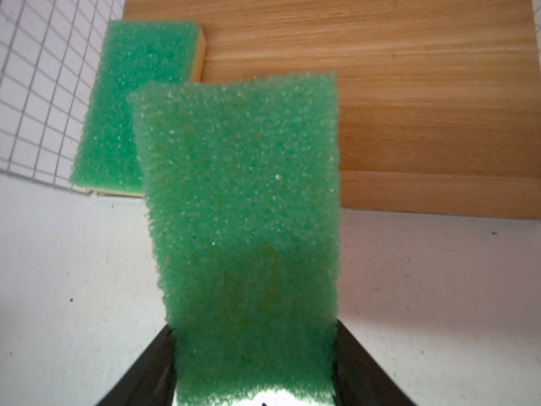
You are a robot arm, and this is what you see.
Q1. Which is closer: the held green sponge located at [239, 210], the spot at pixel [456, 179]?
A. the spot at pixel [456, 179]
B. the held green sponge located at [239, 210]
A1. B. the held green sponge located at [239, 210]

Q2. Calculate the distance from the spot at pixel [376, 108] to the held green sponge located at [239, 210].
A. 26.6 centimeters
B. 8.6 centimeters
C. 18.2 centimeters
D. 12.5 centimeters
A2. D. 12.5 centimeters

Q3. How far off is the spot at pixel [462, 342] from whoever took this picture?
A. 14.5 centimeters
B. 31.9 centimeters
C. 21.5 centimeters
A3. A. 14.5 centimeters

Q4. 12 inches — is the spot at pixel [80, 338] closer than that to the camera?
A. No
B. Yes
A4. B. Yes

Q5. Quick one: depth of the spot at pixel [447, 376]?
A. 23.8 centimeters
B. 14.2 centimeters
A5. B. 14.2 centimeters

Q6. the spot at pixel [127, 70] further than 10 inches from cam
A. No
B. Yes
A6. A. No

